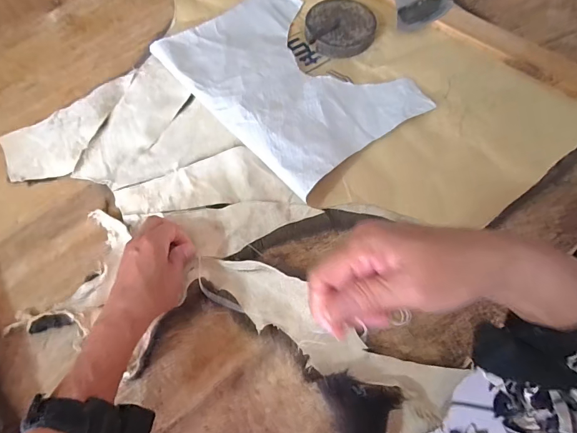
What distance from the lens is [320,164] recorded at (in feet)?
1.397

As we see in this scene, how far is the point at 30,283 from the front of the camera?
15.73 inches

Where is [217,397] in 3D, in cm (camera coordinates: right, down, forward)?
(-6.9, 17.2, 36.6)

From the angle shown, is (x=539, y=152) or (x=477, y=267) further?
(x=539, y=152)

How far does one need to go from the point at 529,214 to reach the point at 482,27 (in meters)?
0.271

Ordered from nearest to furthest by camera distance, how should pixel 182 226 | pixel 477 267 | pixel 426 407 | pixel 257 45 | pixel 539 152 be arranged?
pixel 477 267, pixel 426 407, pixel 182 226, pixel 539 152, pixel 257 45

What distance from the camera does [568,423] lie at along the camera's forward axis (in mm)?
1124

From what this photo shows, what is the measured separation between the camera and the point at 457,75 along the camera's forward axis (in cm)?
50.4

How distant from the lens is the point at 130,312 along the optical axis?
1.053 feet

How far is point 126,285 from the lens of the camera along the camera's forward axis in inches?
13.06

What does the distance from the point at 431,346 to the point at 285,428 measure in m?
0.162

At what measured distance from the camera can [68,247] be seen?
1.367ft

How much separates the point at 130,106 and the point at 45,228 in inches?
7.21

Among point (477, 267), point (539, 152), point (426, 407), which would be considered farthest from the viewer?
point (539, 152)

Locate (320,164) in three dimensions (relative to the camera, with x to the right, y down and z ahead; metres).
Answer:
(0.035, -0.058, 0.426)

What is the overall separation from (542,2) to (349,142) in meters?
0.398

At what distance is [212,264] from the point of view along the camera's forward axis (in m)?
0.399

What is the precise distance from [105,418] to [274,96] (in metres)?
0.371

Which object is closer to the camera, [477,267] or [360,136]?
[477,267]

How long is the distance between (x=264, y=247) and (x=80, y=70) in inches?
14.54

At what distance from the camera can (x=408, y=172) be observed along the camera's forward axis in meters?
0.453

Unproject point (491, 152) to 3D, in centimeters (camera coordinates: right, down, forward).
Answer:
(23.9, -7.7, 46.5)

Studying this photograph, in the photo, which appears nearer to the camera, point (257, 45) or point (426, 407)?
point (426, 407)
